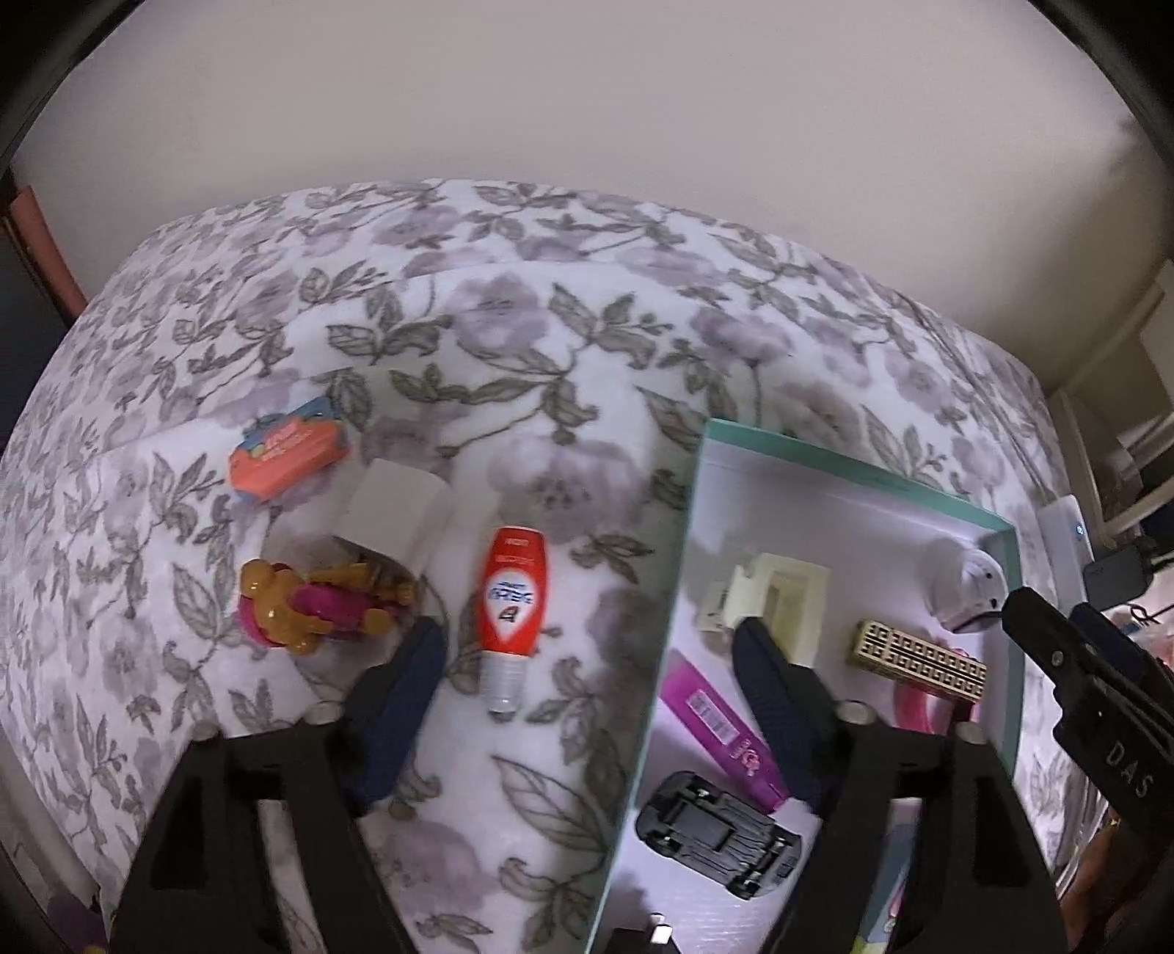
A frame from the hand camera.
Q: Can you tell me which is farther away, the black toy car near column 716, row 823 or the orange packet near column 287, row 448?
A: Of the black toy car near column 716, row 823 and the orange packet near column 287, row 448, the more distant from the viewpoint is the orange packet.
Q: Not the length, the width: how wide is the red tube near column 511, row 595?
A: The span of the red tube near column 511, row 595 from edge to edge is 2.6 centimetres.
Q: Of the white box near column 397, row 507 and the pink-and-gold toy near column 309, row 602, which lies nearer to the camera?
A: Between the white box near column 397, row 507 and the pink-and-gold toy near column 309, row 602, the lens is nearest to the pink-and-gold toy.
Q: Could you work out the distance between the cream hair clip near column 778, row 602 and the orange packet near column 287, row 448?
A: As the crow flies, the cream hair clip near column 778, row 602 to the orange packet near column 287, row 448 is 24.3 centimetres.
